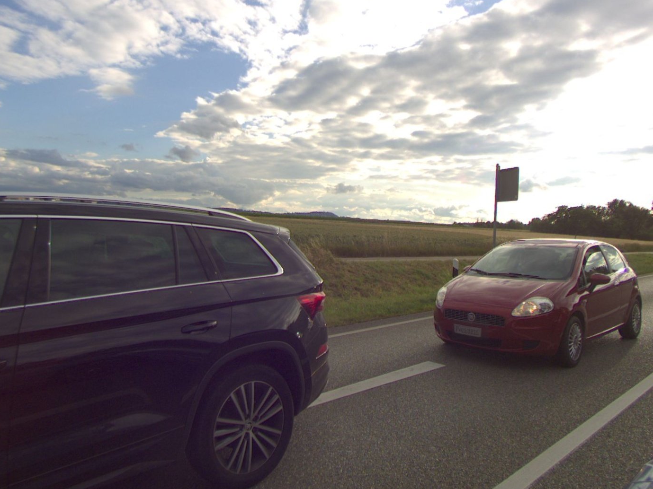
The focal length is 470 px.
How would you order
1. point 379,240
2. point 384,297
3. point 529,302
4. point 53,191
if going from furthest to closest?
1. point 379,240
2. point 384,297
3. point 529,302
4. point 53,191

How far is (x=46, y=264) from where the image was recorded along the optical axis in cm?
210

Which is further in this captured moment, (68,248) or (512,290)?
(512,290)

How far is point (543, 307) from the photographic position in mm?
5581

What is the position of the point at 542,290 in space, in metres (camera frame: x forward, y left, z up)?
(5.72, -2.48, -0.51)

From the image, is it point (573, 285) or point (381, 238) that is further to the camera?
point (381, 238)

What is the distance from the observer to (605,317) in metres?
6.40

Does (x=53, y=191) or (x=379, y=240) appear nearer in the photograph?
(x=53, y=191)

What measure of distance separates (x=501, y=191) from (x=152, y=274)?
14720 millimetres

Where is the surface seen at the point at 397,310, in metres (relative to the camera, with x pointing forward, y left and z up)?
(9.44, -1.36, -1.26)

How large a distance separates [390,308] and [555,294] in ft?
13.6

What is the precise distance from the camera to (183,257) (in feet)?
8.92

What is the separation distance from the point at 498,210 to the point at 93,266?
577 inches

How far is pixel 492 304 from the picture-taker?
5.69 metres

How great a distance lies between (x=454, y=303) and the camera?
6026mm

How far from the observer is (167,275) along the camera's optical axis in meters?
2.57

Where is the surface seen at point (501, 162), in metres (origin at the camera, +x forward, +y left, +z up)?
(15.52, -5.54, 2.51)

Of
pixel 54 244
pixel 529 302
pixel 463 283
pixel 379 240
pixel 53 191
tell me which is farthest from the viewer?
pixel 379 240

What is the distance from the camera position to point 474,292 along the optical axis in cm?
599

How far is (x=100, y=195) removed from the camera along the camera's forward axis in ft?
8.11

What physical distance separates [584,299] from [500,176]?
10418 mm

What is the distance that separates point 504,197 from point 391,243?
786 cm

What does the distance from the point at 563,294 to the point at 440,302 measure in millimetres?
1499
